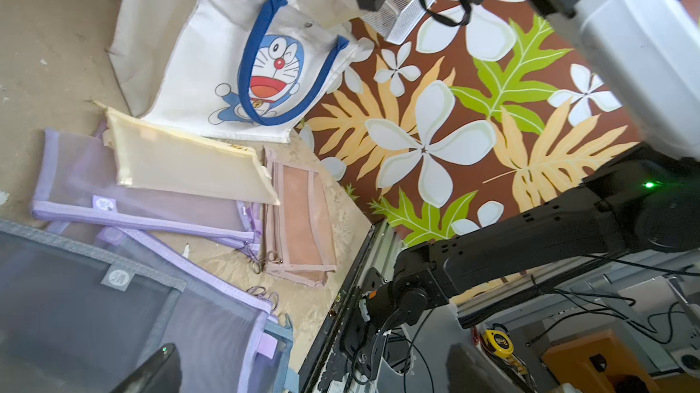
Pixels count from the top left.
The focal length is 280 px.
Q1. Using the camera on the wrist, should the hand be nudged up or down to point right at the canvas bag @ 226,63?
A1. Up.

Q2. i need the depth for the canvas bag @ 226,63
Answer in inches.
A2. About 14.8 inches.

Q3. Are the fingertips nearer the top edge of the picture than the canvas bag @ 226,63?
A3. No.

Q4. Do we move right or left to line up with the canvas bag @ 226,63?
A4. Left.

